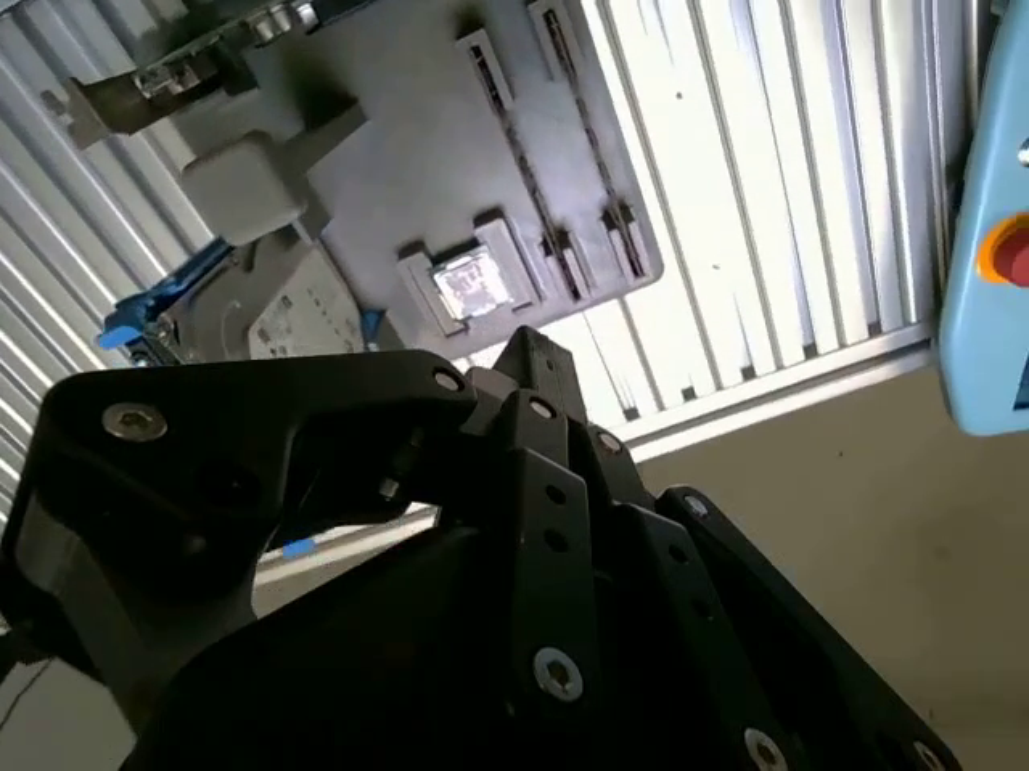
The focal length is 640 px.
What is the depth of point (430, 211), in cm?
34.2
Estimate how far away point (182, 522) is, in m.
0.06
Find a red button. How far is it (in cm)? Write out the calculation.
Pixel: (1013, 249)
Edges: (1011, 233), (1011, 281)
Span in pixels = 281 − 233 = 48 px
Actual span ≈ 2.4 cm
Depth = focal length × actual span ÷ span in pixels = 640 × 2.4 ÷ 48 = 32.0 cm
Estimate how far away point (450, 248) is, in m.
0.35
